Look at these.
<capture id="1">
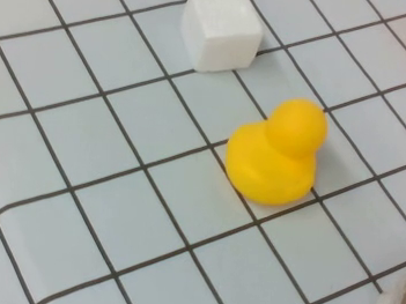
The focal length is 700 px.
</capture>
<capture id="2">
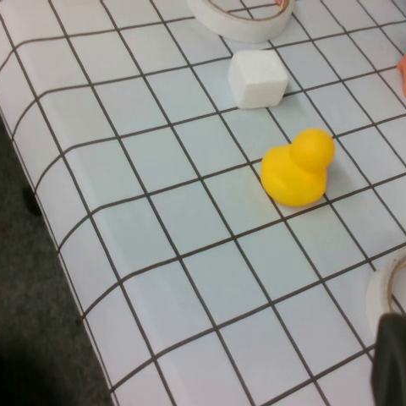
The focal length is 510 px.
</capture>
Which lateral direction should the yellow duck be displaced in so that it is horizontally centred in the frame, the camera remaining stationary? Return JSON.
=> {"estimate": "left"}
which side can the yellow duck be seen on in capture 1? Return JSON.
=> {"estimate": "right"}
